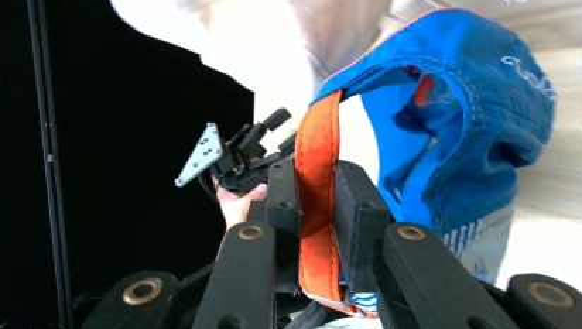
Operator: Looking at this photo, what's the depth of pixel [173, 158]? No need to be exact.
Robot: Looks like 1.21 m.
Operator: Farther one, pixel [125, 164] or pixel [226, 156]?
Robot: Pixel [125, 164] is the more distant one.
Operator: In the actual world, pixel [226, 156] is how far from pixel [60, 177]? No need to be exact.
Robot: Just about 0.91 m.
Operator: Checking: how far is pixel [60, 177] from my camera right now? No need to be exact.
Robot: Depth: 1.00 m.
Operator: Guess how far pixel [91, 254] is from the lens. No need to be exact.
Robot: 1.10 m, roughly.
Operator: distance camera pixel [139, 222]
No need to be exact.
Robot: Roughly 1.18 m.
Operator: Could you estimate how far pixel [10, 278] is from the camera? No need to be exact.
Robot: Close to 0.98 m.
